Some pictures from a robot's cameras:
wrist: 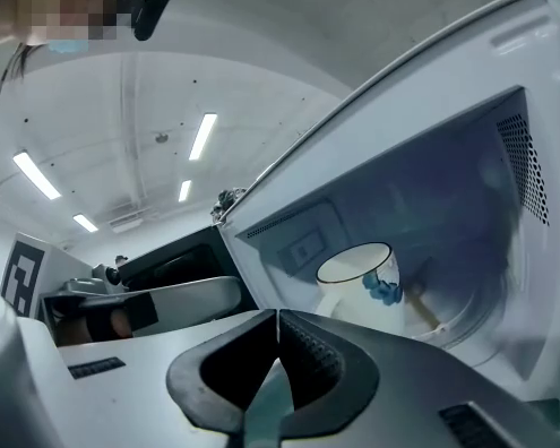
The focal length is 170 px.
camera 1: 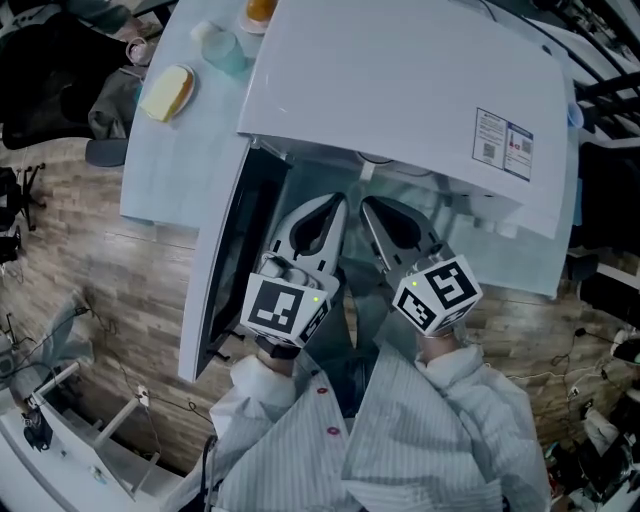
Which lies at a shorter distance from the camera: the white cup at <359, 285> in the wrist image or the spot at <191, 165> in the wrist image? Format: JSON {"value": "white cup at <359, 285> in the wrist image"}
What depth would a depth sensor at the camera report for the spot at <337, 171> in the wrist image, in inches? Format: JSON {"value_in": 3.5}
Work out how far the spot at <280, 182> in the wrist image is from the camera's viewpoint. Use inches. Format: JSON {"value_in": 4.9}
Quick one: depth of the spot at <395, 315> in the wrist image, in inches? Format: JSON {"value_in": 5.1}
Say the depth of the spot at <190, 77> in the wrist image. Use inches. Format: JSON {"value_in": 77.2}
